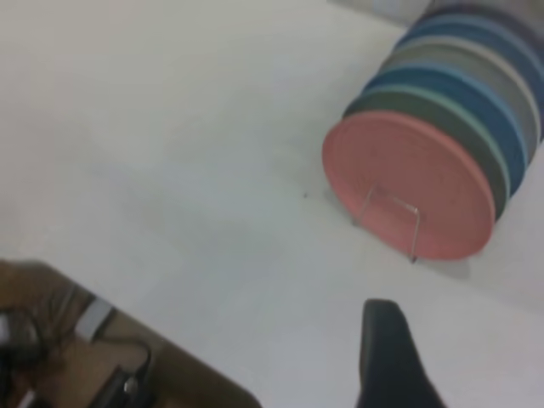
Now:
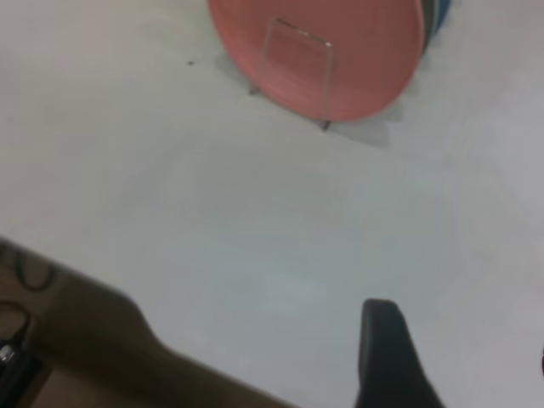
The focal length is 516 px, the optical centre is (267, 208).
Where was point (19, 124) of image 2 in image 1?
[175, 247]
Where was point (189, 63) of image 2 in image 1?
[304, 196]
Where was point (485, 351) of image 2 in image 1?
out of view
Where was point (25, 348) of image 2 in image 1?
[145, 382]
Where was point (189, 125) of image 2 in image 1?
[302, 252]
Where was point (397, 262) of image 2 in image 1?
[471, 390]
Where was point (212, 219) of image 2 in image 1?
[318, 337]
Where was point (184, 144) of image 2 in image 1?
[297, 269]
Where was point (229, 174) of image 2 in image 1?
[332, 298]
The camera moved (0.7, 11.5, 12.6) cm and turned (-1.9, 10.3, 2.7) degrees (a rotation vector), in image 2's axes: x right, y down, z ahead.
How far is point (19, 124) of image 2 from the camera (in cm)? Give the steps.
Match in image 1: (175, 247)
Lens distortion: small
Without the rotation = (175, 247) rotated by (1.9, -10.3, -2.7) degrees = (77, 238)
Shift in y = 238 - 124 = 114 px
Pixels from centre = 238 - 208 = 30 px
Depth = (focal length * move down - pixels from centre * move ahead) / shift = (516 * 11.5 - 30 * 12.6) / 114 = (5934 - 378) / 114 = 5556 / 114 = 48.7 cm
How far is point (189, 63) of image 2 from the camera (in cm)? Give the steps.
Match in image 1: (304, 196)
Lens distortion: small
Without the rotation = (304, 196) rotated by (1.9, -10.3, -2.7) degrees = (210, 179)
Shift in y = 179 - 63 = 116 px
Pixels from centre = 179 - 208 = -29 px
Depth = (focal length * move down - pixels from centre * move ahead) / shift = (516 * 11.5 - (-29) * 12.6) / 116 = (5934 - (-365.4)) / 116 = 6299.4 / 116 = 54.3 cm
